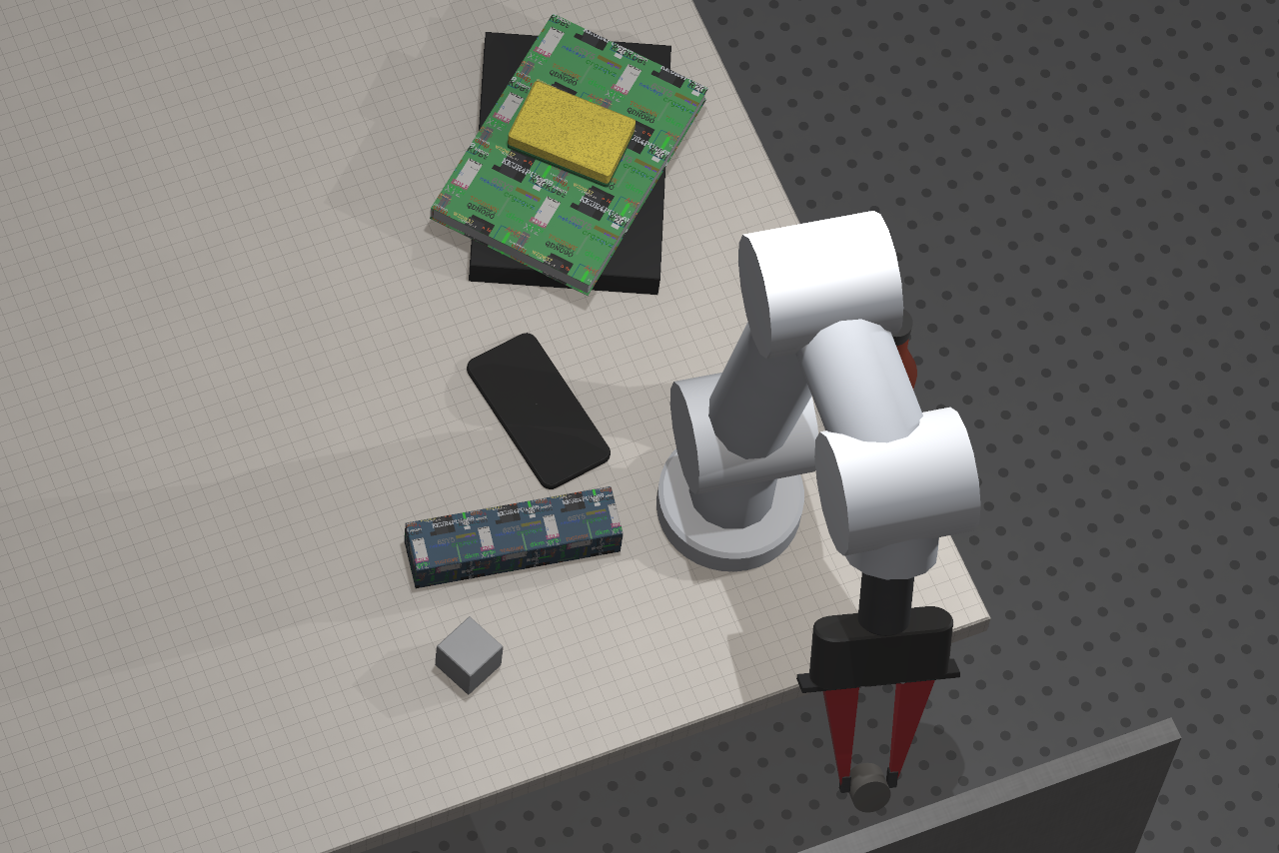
What's the depth of the phone located at (538,411) in this frame (m)? A rough figure will do.
=> Somewhere near 4.9 metres.
The block located at (469,655) is how far from the camera (m)? A rough figure will do.
=> That's 4.7 metres.
Now determine: point (814,694) or the box located at (513,536), which is farther from the camera?
=> The farther one is point (814,694).
